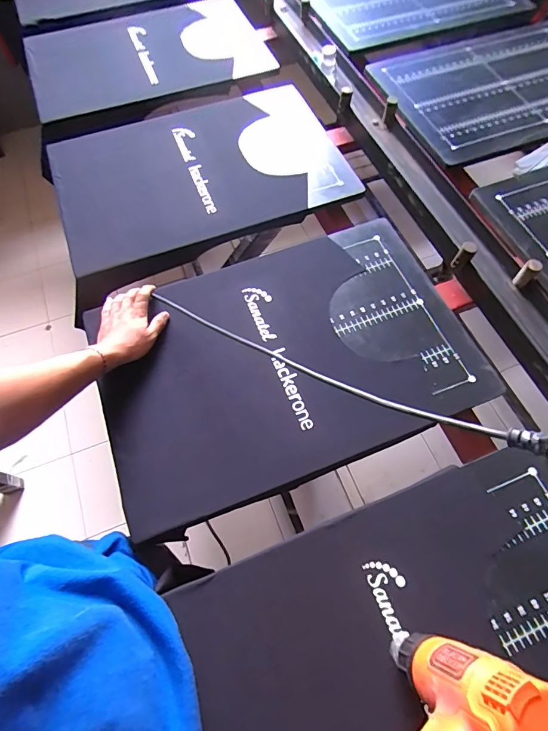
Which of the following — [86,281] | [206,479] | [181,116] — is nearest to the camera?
[206,479]

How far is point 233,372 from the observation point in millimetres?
634

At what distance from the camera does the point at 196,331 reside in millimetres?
662

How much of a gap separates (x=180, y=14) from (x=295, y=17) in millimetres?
373

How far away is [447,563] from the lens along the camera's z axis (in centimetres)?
52.2

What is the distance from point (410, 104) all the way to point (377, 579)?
102.2cm

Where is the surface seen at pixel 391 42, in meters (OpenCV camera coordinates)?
(0.326, -0.891, 1.090)

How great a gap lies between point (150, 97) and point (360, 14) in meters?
0.664

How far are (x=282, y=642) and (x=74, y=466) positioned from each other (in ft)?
4.313

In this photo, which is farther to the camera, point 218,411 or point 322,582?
point 218,411

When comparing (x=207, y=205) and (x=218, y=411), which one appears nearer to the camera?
(x=218, y=411)

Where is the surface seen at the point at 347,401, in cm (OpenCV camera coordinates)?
(11.2, 5.4, 59.8)

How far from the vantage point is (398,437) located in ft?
1.924

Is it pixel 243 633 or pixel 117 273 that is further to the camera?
pixel 117 273

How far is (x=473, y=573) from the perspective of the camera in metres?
0.516

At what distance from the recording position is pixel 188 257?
2.635ft

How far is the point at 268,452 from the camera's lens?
58.8 cm

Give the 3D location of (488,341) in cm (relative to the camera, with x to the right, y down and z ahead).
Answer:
(90.9, -10.0, 167.7)

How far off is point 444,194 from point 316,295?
369 mm

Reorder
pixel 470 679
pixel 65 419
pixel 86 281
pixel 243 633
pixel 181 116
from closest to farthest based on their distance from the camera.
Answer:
1. pixel 470 679
2. pixel 243 633
3. pixel 86 281
4. pixel 181 116
5. pixel 65 419

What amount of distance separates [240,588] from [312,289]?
18.98 inches

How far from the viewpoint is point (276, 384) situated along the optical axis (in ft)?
2.072

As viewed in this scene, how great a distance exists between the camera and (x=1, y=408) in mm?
409
